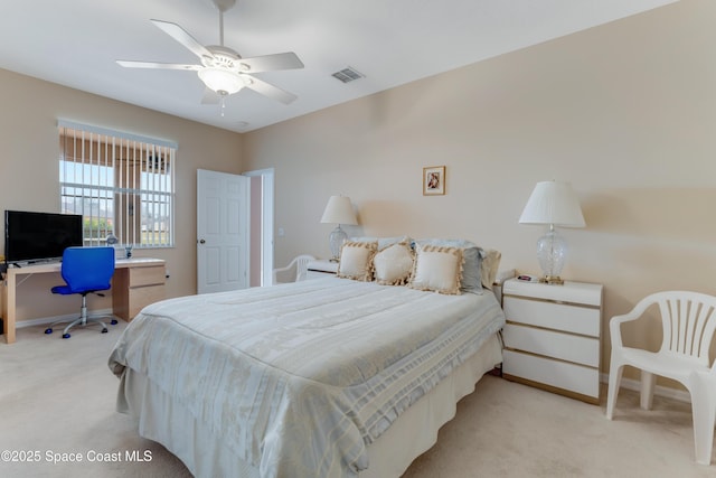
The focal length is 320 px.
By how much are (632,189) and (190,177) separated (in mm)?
5307

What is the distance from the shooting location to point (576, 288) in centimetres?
230

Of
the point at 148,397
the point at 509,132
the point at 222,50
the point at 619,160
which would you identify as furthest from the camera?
the point at 509,132

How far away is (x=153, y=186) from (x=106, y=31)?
2294 mm

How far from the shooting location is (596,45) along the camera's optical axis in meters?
2.54

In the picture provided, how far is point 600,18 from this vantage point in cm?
244

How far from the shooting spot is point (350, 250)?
10.4 ft

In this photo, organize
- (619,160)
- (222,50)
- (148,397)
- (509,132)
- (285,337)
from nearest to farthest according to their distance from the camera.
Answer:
1. (285,337)
2. (148,397)
3. (222,50)
4. (619,160)
5. (509,132)

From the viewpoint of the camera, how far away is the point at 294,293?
7.57 ft

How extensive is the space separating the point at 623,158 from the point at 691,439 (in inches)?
74.0

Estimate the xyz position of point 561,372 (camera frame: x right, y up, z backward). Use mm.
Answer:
(1459, -956, -2307)

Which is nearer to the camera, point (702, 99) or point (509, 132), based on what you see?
point (702, 99)

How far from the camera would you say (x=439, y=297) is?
7.67 ft

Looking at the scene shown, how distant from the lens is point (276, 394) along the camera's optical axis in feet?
3.57

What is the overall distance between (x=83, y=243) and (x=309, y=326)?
12.8ft

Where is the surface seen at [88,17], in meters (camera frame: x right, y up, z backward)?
(-2.07, 1.70, -2.47)

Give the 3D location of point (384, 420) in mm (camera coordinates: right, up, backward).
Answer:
(101, -693, -1229)

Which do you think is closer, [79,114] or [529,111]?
[529,111]

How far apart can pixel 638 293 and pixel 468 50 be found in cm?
243

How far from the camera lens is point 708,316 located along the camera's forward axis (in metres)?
2.07

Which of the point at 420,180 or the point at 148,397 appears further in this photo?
the point at 420,180

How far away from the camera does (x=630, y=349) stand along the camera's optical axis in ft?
6.78

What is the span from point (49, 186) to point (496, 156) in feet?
16.1
